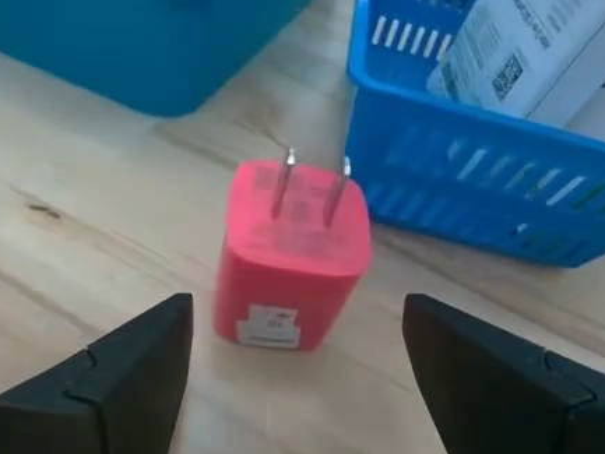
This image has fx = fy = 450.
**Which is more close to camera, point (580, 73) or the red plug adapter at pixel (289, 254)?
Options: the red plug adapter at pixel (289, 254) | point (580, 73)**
the red plug adapter at pixel (289, 254)

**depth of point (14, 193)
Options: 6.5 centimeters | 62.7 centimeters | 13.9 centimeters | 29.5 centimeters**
13.9 centimeters

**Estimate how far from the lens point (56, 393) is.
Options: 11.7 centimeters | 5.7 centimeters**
5.7 centimeters

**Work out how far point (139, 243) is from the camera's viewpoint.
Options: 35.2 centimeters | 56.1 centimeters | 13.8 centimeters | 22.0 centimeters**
13.8 centimeters

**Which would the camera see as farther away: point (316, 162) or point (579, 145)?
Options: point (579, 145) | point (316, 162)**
point (316, 162)

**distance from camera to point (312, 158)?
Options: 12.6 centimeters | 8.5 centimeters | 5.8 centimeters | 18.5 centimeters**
18.5 centimeters

